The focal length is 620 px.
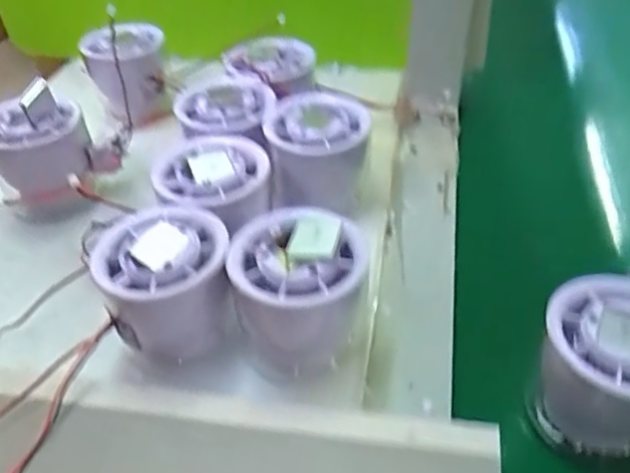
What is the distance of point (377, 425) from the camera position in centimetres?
23.7

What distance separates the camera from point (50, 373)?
0.861 ft

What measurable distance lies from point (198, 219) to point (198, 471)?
105 millimetres

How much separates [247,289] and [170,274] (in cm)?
3.3

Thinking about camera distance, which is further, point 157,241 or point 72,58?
point 72,58

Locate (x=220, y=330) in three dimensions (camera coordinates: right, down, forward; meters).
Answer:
(-0.044, 0.044, 0.286)

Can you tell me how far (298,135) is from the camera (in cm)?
32.5

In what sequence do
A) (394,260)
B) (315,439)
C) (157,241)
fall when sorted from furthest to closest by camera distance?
(394,260), (157,241), (315,439)

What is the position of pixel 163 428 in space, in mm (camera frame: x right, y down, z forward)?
(-60, 77, 246)

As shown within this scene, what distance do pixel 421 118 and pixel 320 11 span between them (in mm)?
143

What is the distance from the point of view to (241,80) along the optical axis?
0.368 m

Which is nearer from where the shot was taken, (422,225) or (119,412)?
(119,412)

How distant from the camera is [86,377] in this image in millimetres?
266

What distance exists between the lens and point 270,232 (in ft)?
0.873

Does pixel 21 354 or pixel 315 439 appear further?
pixel 21 354

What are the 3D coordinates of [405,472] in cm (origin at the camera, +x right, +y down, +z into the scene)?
(3.3, 8.7, 22.8)

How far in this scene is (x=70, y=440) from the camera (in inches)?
9.57

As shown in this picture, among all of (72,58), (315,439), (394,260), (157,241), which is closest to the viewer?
(315,439)

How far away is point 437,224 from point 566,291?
0.123m

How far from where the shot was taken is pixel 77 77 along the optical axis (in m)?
0.526

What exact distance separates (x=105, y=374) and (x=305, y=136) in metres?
0.151

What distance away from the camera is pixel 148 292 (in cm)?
24.1

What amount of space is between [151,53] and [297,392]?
0.279 metres
